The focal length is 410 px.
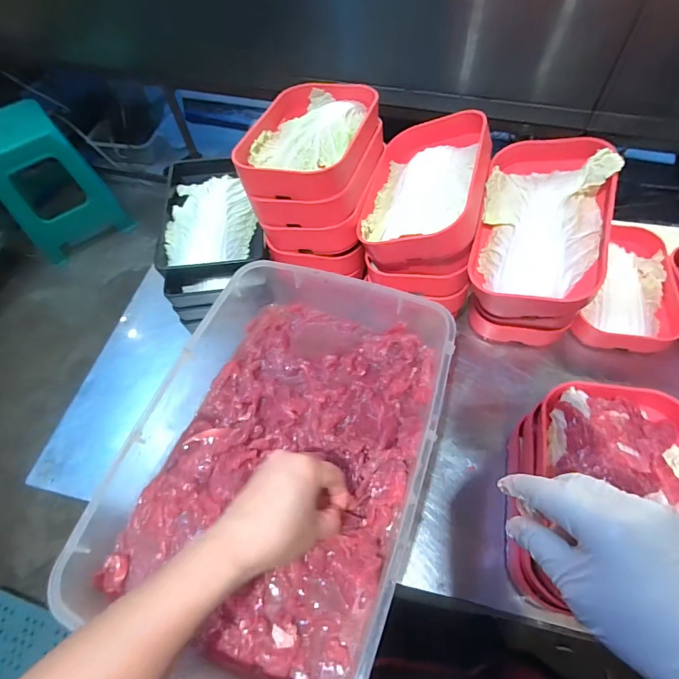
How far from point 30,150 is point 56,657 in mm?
1691

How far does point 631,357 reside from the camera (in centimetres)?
51.5

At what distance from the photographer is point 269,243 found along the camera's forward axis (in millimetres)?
497

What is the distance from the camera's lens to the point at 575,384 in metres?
0.397

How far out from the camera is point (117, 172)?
6.344 ft

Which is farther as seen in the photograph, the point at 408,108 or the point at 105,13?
the point at 105,13

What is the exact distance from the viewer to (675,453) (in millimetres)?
359

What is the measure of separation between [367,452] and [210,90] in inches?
82.85

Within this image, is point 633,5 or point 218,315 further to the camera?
point 633,5

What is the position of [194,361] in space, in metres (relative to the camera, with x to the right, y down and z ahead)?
(-0.152, 0.023, 0.434)

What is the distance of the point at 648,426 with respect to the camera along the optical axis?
0.365m

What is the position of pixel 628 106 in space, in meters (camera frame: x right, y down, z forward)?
(0.708, -0.569, 1.008)

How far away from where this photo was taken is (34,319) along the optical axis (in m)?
1.545

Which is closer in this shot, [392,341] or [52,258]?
[392,341]

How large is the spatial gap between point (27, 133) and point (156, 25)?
714 mm

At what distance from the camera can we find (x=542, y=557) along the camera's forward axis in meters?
0.253

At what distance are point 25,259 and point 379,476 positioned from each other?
184.9 cm

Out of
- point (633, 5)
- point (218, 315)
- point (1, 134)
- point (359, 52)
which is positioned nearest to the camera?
point (218, 315)

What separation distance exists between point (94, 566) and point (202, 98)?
7.017ft

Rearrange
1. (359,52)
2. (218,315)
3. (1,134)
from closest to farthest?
(218,315), (1,134), (359,52)

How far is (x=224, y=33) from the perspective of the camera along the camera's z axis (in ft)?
5.976

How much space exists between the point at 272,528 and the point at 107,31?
2.058 meters

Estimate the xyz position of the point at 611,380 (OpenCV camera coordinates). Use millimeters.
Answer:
(330, 50, 501)
